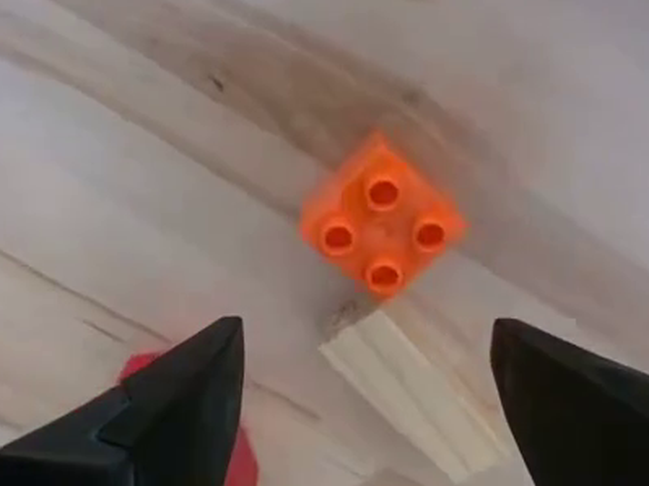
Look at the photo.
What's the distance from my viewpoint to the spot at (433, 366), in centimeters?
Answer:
The spot at (433, 366) sits 16.4 cm from the camera.
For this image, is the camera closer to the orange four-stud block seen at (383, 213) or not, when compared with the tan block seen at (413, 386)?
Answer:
yes
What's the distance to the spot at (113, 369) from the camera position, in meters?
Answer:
The range from the camera to the spot at (113, 369) is 0.184 m.
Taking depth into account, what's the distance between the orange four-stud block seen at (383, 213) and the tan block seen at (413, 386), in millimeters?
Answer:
Straight-line distance, the orange four-stud block seen at (383, 213) to the tan block seen at (413, 386): 63 mm.
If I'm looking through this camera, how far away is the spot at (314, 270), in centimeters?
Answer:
The camera is separated from the spot at (314, 270) by 16.6 cm.
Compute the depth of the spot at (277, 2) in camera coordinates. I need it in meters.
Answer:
The camera sees the spot at (277, 2) at a depth of 0.134 m.
